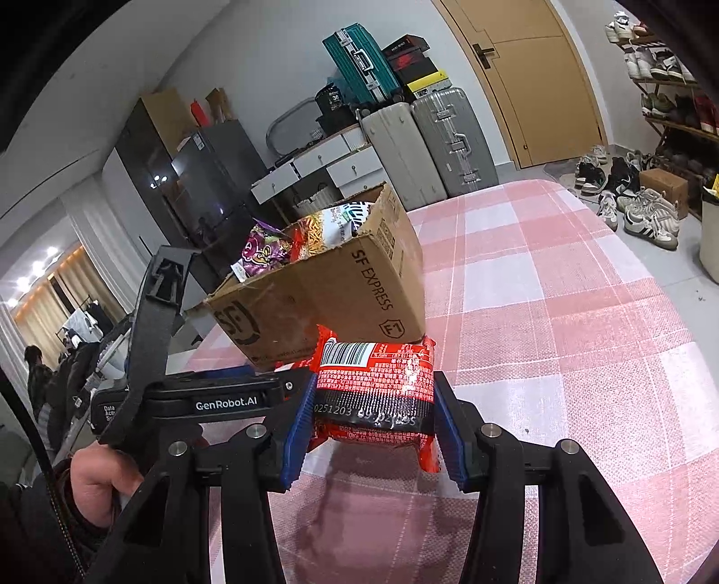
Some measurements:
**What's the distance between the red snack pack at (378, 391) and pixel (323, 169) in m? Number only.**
2.48

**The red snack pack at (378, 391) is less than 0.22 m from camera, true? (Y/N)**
Y

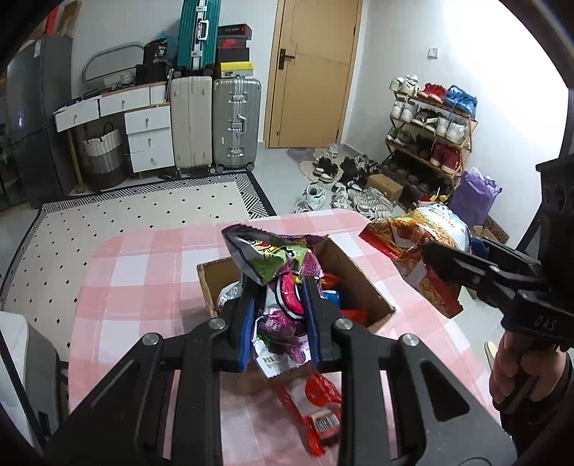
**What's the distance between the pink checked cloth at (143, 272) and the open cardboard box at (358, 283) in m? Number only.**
0.48

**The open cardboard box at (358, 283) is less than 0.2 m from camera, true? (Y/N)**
N

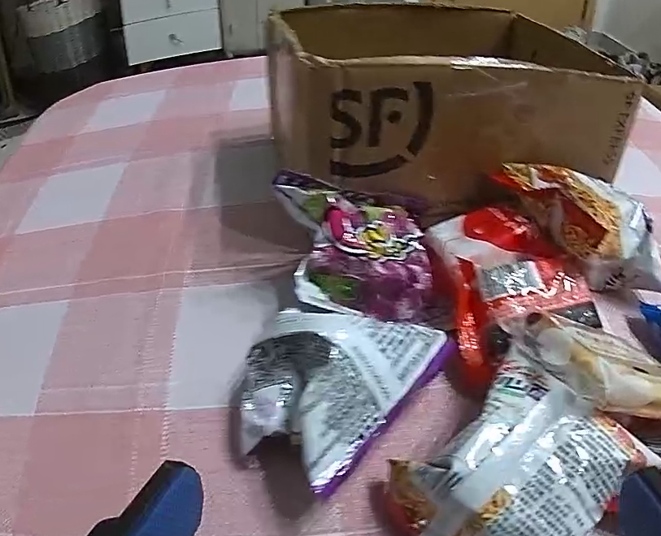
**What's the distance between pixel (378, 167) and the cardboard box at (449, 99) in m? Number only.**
0.06

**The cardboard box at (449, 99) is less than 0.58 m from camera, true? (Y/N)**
Y

